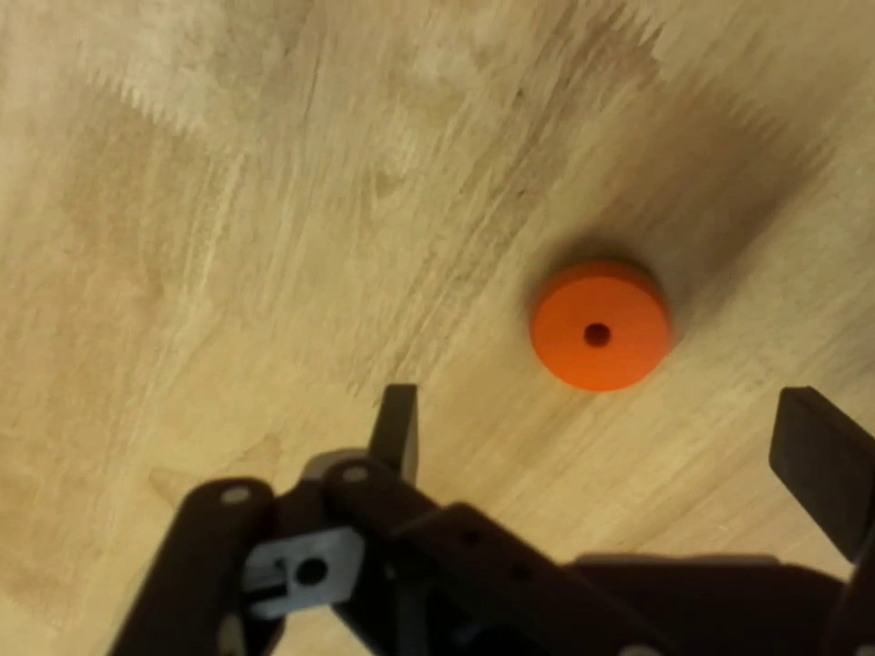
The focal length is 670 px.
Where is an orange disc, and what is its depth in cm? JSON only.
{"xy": [599, 365], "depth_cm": 18.1}
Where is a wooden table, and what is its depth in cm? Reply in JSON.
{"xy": [158, 272], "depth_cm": 20.7}
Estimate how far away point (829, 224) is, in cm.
16.1
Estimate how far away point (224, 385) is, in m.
0.23
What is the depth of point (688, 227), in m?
0.17
